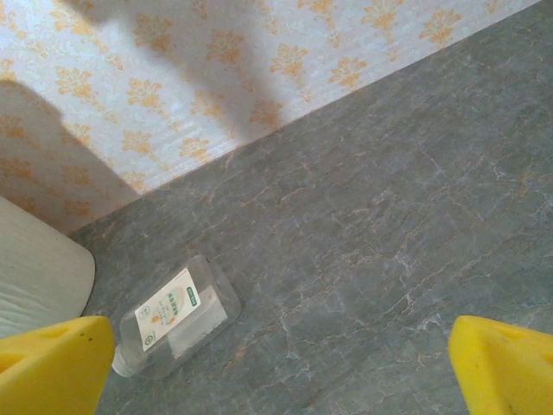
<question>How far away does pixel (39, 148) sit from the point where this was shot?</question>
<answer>about 55.4 cm</answer>
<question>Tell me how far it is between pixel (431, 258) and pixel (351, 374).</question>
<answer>about 14.0 cm</answer>
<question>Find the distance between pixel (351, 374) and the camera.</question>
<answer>about 32.1 cm</answer>
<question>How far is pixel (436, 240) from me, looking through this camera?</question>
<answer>about 35.4 cm</answer>
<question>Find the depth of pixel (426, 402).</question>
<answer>about 28.4 cm</answer>
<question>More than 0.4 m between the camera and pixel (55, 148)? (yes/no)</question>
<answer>yes</answer>
